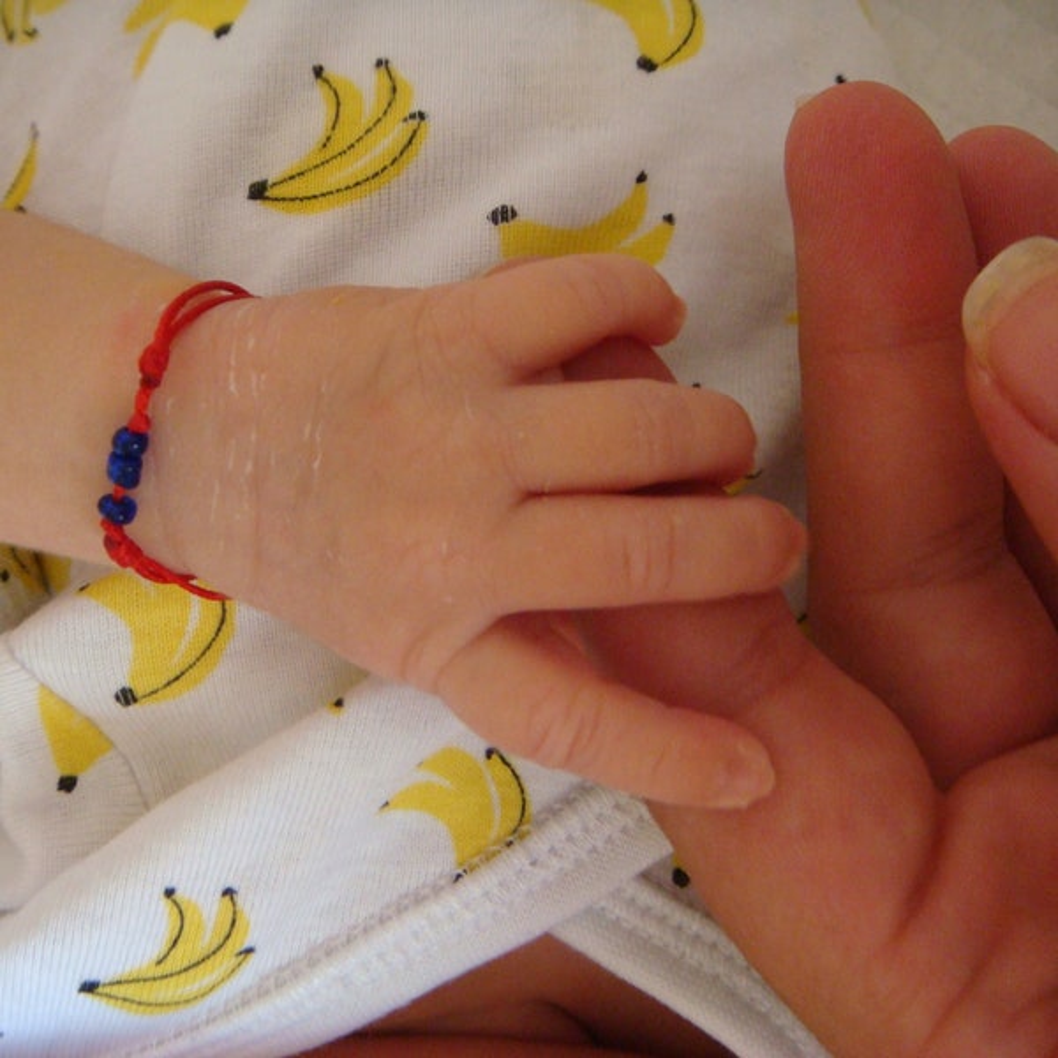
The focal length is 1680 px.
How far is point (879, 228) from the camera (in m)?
0.194
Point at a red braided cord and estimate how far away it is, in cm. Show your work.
Pixel: (143, 422)
Opposite edges: (136, 570), (189, 288)
Span in the image = √((189 - 136)² + (570 - 288)²) = 287 px
True span ≈ 3.3 cm
Depth = focal length · true span / span in the image = 1680 · 3.3 / 287 = 19.3 cm
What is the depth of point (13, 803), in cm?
22.1
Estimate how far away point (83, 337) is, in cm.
19.6
